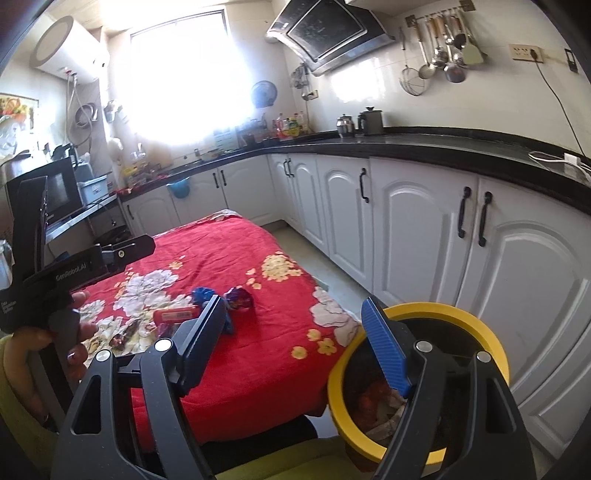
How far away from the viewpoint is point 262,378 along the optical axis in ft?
0.74

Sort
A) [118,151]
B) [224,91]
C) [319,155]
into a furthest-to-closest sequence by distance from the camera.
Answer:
1. [224,91]
2. [118,151]
3. [319,155]

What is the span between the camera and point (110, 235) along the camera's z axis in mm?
1318

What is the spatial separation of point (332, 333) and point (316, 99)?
2.05 m

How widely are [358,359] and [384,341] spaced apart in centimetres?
26.4

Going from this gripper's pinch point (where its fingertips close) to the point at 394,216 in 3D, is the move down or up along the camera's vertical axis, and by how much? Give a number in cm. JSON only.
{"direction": "up", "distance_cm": 12.1}

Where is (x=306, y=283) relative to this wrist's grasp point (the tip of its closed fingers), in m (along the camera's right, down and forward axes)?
(0.020, 0.029, 0.234)

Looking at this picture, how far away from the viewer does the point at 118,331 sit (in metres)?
0.30

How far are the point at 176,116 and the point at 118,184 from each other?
877 millimetres

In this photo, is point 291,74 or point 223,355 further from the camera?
point 291,74

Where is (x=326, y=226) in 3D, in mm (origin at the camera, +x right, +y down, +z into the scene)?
(174, -85, 1196)

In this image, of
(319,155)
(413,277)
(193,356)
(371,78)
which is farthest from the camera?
(371,78)

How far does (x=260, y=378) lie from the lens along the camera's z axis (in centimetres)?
22.7

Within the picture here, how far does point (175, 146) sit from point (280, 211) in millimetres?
1278

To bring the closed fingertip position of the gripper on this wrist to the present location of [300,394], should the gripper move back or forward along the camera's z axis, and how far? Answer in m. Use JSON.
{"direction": "forward", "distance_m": 0.101}

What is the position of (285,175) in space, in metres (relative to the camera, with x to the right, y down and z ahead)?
(-0.057, -0.461, 1.527)

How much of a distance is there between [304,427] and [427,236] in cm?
55.7

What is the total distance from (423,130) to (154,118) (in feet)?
7.51

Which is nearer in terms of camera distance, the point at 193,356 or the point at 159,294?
the point at 193,356

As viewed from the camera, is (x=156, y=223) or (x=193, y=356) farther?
(x=156, y=223)

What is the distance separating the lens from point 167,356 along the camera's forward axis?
6.6cm

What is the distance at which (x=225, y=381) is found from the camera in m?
0.22

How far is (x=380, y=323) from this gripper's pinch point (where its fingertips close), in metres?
0.05

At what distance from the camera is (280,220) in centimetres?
200.6

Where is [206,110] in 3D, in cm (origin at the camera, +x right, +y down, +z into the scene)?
(-88.0, -132.5, 187.6)

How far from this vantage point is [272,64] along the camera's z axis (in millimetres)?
1889

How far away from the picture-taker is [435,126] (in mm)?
868
